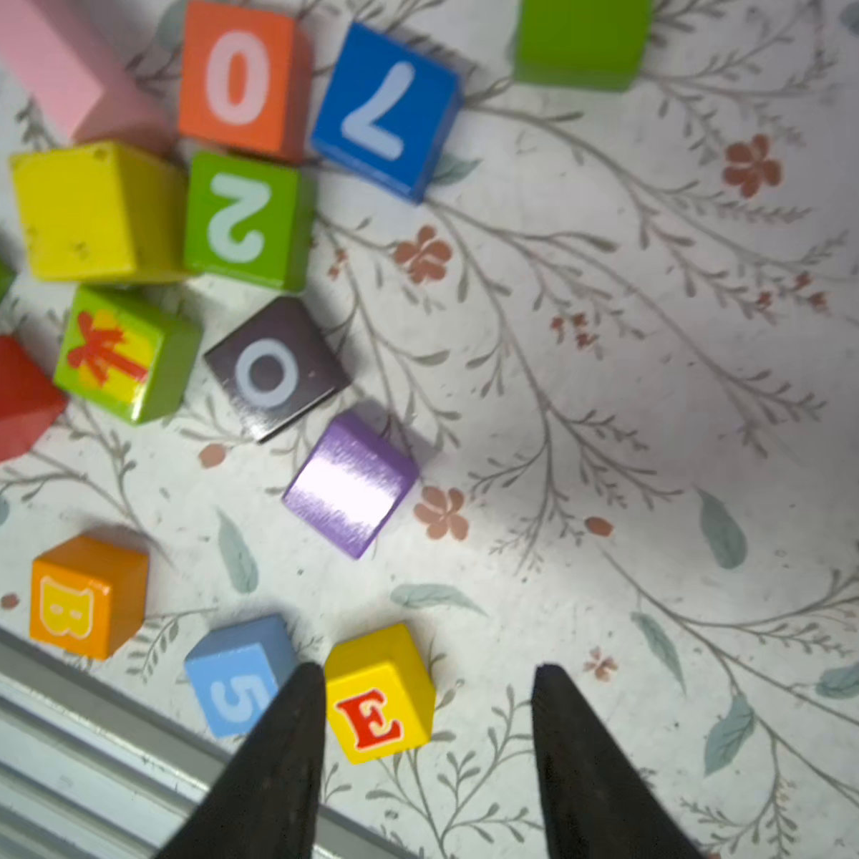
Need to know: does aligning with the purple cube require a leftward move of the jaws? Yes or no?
yes
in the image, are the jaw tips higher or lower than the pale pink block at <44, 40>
lower
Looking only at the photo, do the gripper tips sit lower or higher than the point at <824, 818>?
higher
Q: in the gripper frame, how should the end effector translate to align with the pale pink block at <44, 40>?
left by 92 millimetres; up by 113 millimetres
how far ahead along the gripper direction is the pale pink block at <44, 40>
approx. 77 millimetres
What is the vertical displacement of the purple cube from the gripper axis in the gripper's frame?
up by 11 millimetres
